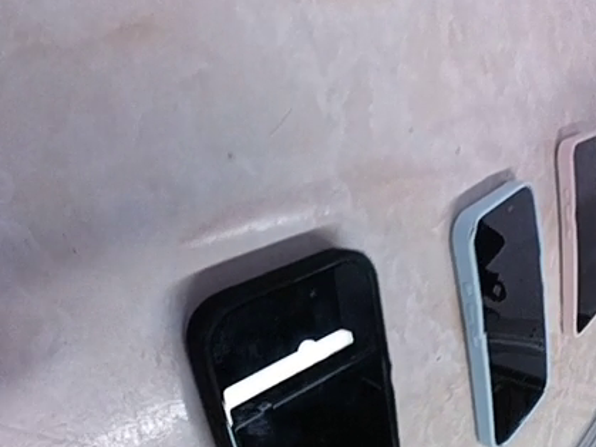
Estimate the camera's range to the point at (310,279). A rough figure will do.
17 cm

Estimate the camera's range to the point at (90,422). A rough figure will do.
13 cm

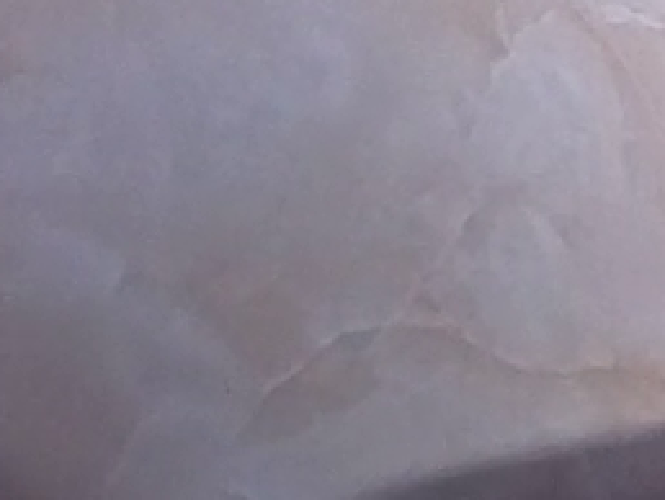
Estimate the camera's range to the point at (313,194). A rough figure will do.
11 cm

Estimate the camera's range to the point at (568,235). A rough figure will do.
12 cm

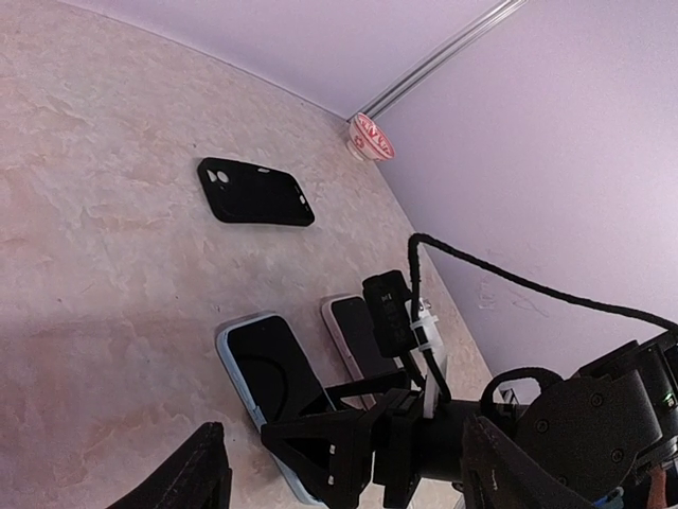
Estimate the camera's range to the point at (563,476). A rough figure will do.
12 cm

Estimate the camera's range to the point at (475,129). A rough figure will do.
77 cm

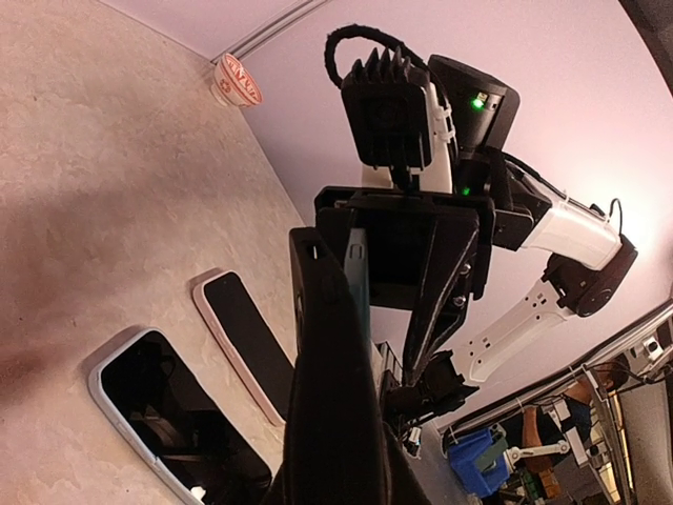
Estimate the camera's range to the point at (405,149). A rough figure will do.
16 cm

Estimate the camera's range to the point at (51,150). A rough figure will do.
21 cm

